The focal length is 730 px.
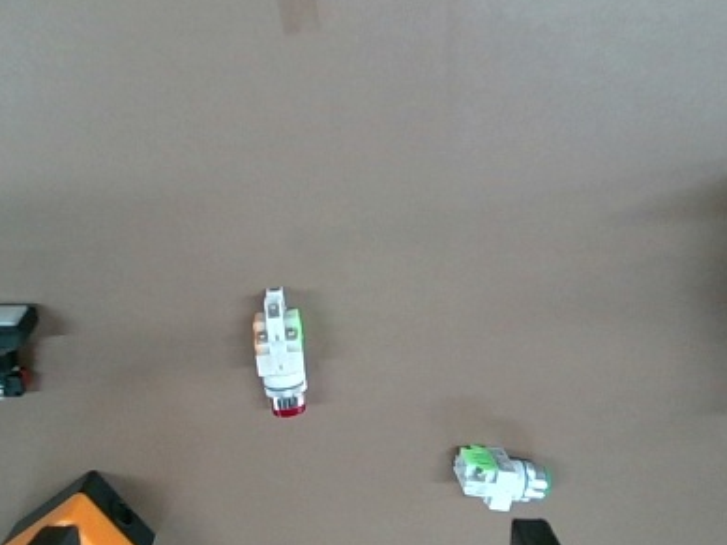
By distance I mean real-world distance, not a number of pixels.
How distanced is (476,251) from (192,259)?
19.0cm

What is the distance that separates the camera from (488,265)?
49.6 centimetres

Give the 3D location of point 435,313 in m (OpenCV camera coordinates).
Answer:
(0.049, 0.028, 0.502)

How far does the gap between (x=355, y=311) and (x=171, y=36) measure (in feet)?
0.697

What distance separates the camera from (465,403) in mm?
520

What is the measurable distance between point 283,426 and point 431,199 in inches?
7.46

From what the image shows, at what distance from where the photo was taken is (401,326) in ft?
1.647

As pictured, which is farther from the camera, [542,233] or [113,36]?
[542,233]

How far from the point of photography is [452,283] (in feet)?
1.631

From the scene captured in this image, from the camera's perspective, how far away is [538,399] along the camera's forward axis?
525 millimetres

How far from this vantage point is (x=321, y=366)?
504 millimetres

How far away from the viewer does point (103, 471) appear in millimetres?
510

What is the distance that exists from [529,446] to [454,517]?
0.255 ft

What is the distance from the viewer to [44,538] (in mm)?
138

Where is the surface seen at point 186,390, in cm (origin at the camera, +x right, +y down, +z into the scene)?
(-12.3, 8.2, 50.0)

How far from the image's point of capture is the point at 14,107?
443 millimetres

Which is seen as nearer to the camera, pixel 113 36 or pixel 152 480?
pixel 113 36

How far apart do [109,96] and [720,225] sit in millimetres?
416

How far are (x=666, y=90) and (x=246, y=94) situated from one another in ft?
0.895

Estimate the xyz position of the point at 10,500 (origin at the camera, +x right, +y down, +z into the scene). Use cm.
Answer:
(-25.2, 16.3, 50.9)

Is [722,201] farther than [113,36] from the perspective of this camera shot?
Yes
